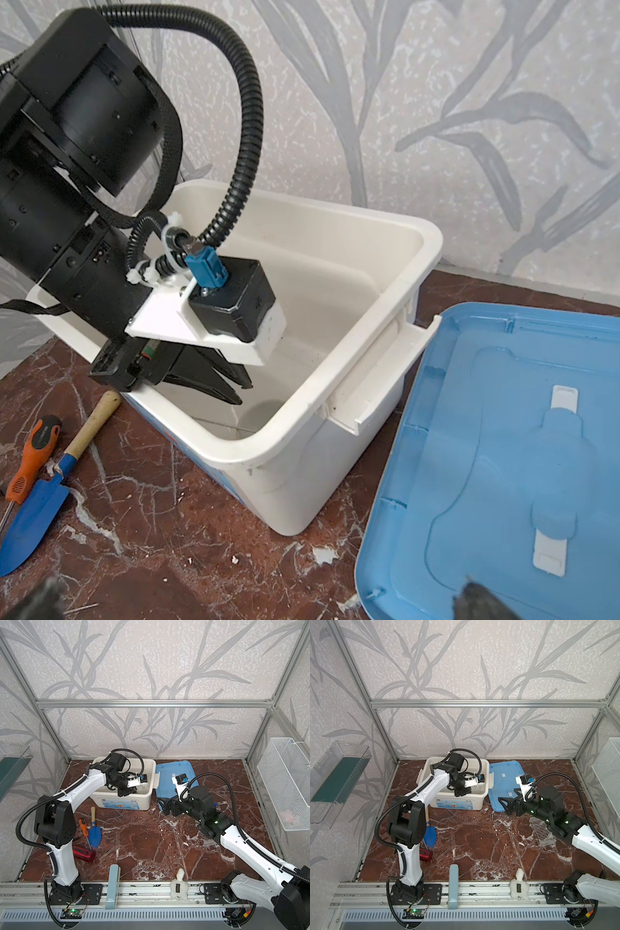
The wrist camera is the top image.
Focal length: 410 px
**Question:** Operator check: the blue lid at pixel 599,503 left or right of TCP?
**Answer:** right

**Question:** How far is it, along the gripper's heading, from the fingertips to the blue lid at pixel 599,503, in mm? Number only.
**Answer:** 168

